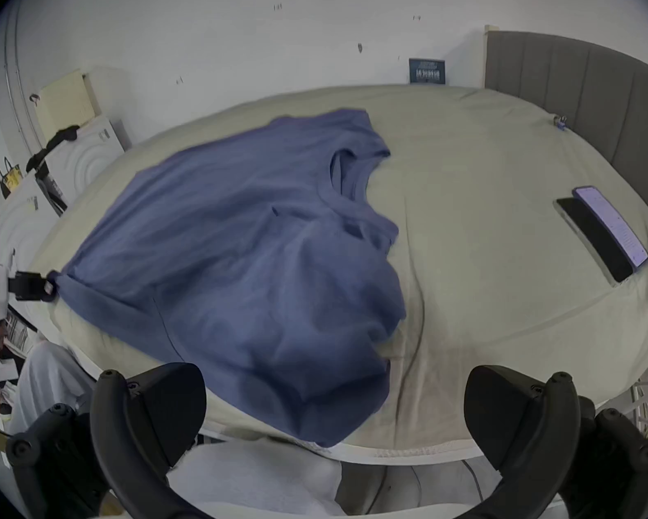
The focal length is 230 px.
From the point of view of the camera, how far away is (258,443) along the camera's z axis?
0.12 m

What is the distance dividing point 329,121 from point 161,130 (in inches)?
55.07

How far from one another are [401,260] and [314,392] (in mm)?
127

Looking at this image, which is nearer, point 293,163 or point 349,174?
point 349,174

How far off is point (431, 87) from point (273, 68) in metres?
0.74

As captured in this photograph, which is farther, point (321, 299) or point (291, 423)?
point (321, 299)

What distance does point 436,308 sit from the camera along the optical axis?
0.16m

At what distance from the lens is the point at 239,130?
1.732 feet

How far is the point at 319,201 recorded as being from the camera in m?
0.25

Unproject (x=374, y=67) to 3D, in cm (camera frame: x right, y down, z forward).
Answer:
(22.4, -88.7, 81.5)

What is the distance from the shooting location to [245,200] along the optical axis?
0.930ft

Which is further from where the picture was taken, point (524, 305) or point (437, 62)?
point (437, 62)

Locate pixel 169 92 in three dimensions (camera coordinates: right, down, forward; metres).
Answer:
(-0.917, -0.962, 0.933)

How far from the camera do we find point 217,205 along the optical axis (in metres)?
0.29

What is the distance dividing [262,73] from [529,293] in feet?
4.22

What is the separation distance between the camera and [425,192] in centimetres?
24.4

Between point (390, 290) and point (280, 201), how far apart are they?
0.554 ft

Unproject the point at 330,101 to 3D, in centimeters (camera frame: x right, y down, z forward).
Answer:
(1.5, -45.7, 57.7)

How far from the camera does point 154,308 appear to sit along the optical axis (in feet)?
0.75

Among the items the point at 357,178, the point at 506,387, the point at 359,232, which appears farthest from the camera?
the point at 357,178

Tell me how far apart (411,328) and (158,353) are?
9.96 inches

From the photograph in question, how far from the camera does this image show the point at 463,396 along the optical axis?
114mm

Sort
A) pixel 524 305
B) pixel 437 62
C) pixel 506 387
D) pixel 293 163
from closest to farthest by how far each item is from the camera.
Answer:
pixel 506 387 → pixel 524 305 → pixel 293 163 → pixel 437 62
